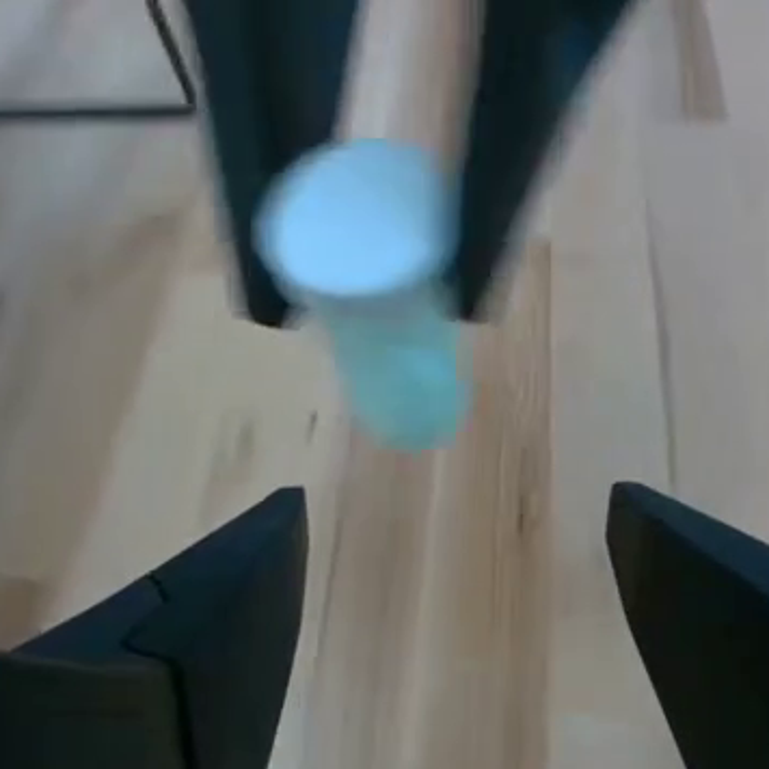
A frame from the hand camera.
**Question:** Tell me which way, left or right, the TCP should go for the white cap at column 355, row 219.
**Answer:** left

